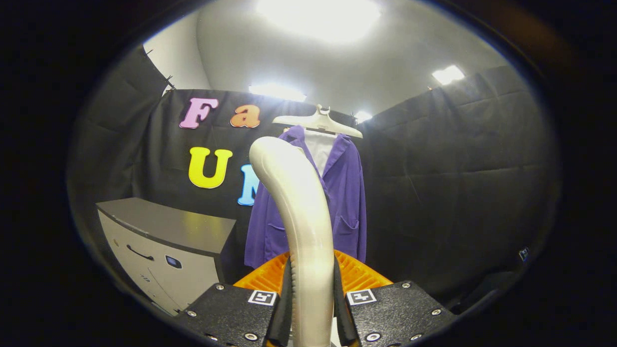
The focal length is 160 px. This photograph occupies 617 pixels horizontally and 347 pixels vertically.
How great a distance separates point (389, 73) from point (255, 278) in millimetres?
2797

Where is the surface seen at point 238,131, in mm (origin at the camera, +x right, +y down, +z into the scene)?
(-493, -345, 1056)

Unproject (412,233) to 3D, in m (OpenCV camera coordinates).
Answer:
(0.541, 0.355, 0.674)

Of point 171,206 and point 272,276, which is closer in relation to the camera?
point 272,276

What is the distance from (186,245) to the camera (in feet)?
0.824

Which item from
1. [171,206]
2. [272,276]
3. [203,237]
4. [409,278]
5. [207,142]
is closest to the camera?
[272,276]

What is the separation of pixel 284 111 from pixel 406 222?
125.1cm

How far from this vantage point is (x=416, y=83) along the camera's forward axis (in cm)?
182.7

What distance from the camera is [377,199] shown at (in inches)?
39.89

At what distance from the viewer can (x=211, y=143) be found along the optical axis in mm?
958

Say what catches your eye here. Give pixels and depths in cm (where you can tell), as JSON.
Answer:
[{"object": "white hanger", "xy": [320, 124]}, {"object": "steamer", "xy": [300, 214], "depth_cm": 11.2}, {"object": "purple coat", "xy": [347, 204], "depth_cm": 57.0}, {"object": "grey cabinet", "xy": [162, 244]}]

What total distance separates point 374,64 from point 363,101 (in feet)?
3.743

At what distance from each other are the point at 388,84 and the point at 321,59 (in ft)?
3.991

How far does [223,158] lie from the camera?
98.5 centimetres

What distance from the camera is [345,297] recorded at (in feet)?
0.202

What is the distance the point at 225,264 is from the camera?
30.5 centimetres

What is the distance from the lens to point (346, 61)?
171.1 centimetres

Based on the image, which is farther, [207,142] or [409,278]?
[207,142]
